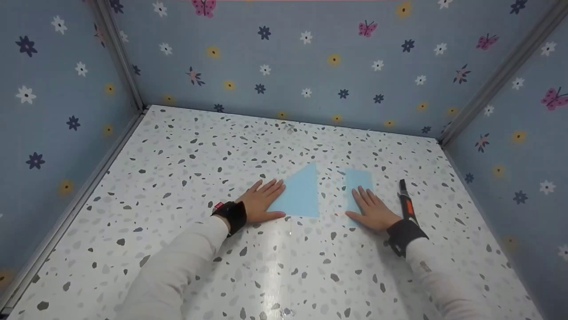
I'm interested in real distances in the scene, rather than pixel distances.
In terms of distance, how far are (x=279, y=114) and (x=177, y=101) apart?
37.4 cm

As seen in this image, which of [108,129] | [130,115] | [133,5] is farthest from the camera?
[130,115]

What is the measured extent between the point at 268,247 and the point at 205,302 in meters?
0.167

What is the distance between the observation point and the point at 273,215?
0.602 meters

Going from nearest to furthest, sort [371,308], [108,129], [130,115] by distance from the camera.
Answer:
[371,308] → [108,129] → [130,115]

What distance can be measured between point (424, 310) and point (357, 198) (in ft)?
0.966

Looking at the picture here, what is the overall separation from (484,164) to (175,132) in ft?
3.458

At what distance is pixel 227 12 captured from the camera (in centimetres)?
65.2

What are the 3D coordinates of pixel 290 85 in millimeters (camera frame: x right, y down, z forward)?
(1, -271, 812)

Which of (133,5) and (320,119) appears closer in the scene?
(133,5)

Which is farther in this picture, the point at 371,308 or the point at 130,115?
the point at 130,115

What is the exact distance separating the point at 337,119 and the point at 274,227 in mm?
514

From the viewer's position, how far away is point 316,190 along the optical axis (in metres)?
0.690

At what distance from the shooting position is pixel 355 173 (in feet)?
2.498

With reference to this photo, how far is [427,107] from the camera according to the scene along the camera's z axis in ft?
2.894

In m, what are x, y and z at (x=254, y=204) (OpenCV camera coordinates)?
(-0.092, 0.105, 0.594)

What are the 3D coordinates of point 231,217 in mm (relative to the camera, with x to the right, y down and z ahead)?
(-124, 115, 491)

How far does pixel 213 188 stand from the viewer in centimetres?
64.8

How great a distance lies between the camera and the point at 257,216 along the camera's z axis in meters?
0.583

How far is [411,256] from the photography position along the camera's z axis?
1.592ft

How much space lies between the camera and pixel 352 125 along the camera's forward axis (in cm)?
92.6

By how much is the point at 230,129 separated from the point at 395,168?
0.586m

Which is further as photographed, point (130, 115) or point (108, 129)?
point (130, 115)
